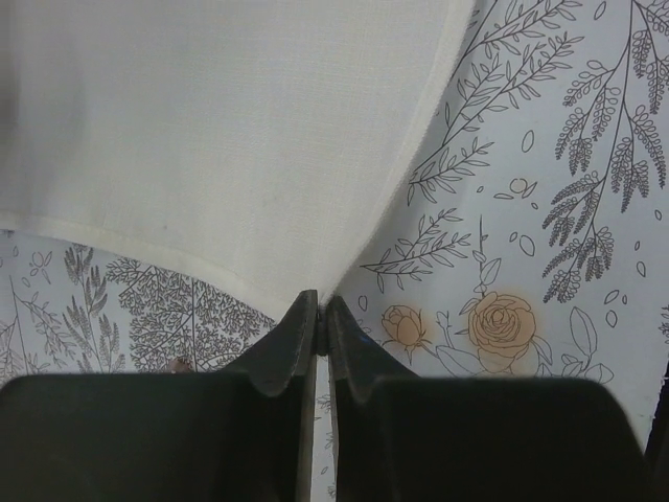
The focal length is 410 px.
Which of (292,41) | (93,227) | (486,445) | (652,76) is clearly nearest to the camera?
(486,445)

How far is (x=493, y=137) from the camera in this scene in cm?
15.5

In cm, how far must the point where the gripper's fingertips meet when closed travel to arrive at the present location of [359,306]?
3.7

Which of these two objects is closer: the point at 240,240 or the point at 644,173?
the point at 644,173

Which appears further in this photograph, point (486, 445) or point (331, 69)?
point (331, 69)

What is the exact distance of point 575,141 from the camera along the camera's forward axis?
14.8cm

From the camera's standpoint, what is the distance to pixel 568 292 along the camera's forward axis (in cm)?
15.9

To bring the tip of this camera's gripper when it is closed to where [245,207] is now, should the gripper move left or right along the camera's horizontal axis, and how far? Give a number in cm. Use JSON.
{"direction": "left", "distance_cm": 3.6}

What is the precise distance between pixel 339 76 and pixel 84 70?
127mm

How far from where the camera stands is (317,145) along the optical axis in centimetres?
17.3

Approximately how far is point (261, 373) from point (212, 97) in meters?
0.143

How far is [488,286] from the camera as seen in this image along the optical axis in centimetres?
16.6

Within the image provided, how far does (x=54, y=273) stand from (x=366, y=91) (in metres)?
0.193

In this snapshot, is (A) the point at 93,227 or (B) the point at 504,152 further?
(A) the point at 93,227

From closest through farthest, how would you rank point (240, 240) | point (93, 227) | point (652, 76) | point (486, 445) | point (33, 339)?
point (486, 445), point (652, 76), point (240, 240), point (93, 227), point (33, 339)

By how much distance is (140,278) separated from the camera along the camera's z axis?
0.690 feet

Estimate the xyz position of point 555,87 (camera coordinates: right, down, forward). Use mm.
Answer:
(83, -60, 147)

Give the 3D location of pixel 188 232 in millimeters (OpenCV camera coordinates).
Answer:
(-67, -11, 198)

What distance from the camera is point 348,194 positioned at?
17.4 cm

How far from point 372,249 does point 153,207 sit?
0.358ft

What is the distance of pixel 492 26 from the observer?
0.486 feet

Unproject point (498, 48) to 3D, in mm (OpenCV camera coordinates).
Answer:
(63, -76, 149)

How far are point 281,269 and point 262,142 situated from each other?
0.186 feet

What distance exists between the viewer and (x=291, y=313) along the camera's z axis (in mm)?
119

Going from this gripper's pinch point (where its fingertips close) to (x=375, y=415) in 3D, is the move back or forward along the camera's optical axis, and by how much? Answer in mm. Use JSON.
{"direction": "back", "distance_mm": 106}

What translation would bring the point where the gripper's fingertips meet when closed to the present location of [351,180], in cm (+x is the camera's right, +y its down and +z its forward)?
(1.2, -4.9, 2.3)

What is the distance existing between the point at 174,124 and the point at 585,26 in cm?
16.8
